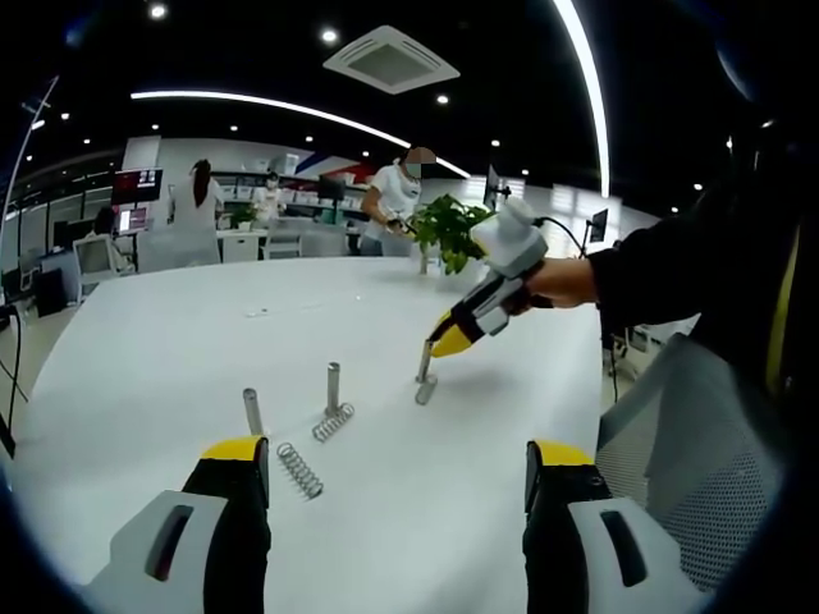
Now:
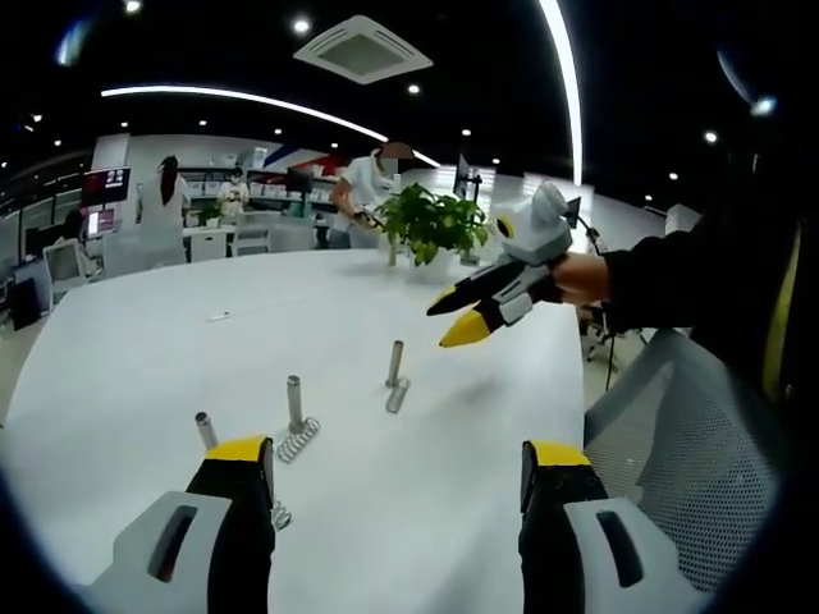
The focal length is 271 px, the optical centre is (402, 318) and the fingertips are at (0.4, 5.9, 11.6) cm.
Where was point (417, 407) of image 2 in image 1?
[443, 402]
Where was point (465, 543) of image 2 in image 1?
[478, 536]
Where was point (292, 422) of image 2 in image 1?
[328, 407]
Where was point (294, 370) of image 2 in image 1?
[334, 358]
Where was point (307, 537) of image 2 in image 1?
[333, 516]
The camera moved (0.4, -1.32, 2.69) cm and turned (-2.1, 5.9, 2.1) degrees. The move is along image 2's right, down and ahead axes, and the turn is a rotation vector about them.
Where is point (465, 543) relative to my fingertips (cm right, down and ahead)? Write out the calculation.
Match in image 1: (478, 536)
Lens distortion: too large to triangulate
Depth by eye ≈ 14.1 cm
Right of the camera ≈ 4.5 cm
Down from the camera ≈ 16.1 cm
From the fingertips = (right, down, depth) - fingertips = (4.5, 16.1, 14.1) - (0.4, 5.9, 11.6) = (4.1, 10.2, 2.5) cm
If I closed now, would that point be between the fingertips? no
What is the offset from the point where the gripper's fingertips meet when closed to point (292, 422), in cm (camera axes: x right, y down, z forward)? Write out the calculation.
Match in image 1: (328, 407)
Lens distortion: too large to triangulate
Depth by eye ≈ 22.2 cm
Right of the camera ≈ -10.2 cm
Down from the camera ≈ 9.6 cm
From the fingertips = (right, down, depth) - fingertips = (-10.2, 9.6, 22.2) - (0.4, 5.9, 11.6) = (-10.6, 3.7, 10.6) cm
If I closed now, would that point be between the fingertips? no
